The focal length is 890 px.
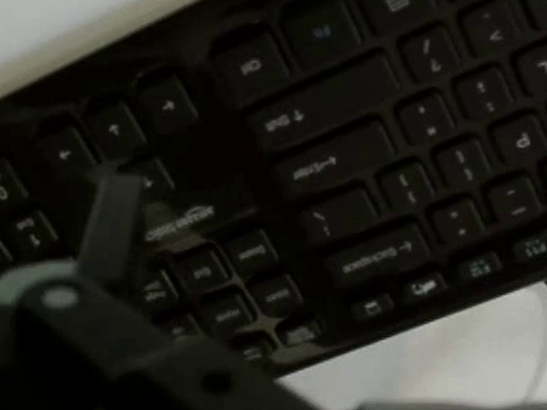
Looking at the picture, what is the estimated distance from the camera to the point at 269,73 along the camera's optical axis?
27.3 centimetres

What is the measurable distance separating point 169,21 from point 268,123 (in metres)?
0.045

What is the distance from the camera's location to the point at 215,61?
10.68 inches

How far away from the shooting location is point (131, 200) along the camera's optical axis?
0.146 metres

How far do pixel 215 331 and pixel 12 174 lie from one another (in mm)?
90

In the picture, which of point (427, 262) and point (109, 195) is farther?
point (427, 262)

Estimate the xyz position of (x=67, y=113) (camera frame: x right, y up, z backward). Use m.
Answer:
(-0.067, 0.029, -0.282)

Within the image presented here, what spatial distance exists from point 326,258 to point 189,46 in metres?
0.086

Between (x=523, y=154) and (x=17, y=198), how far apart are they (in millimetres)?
165

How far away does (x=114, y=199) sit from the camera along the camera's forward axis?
0.144 m

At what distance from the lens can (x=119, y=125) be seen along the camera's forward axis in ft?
0.925

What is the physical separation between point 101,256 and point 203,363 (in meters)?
0.038

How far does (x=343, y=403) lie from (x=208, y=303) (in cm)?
8.0

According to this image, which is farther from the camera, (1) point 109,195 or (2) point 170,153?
(2) point 170,153

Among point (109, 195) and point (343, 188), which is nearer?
point (109, 195)

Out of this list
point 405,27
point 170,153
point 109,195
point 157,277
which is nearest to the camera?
point 109,195

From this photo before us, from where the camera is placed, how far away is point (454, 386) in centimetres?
35.8

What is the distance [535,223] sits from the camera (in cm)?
29.6

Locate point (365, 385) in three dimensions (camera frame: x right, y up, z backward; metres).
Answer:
(0.035, -0.069, -0.357)

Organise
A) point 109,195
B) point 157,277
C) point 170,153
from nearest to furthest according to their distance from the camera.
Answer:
point 109,195 → point 170,153 → point 157,277

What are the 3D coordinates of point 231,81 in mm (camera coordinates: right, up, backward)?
(-13, 38, -274)

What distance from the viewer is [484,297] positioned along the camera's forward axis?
0.311 meters

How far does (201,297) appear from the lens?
1.033 feet
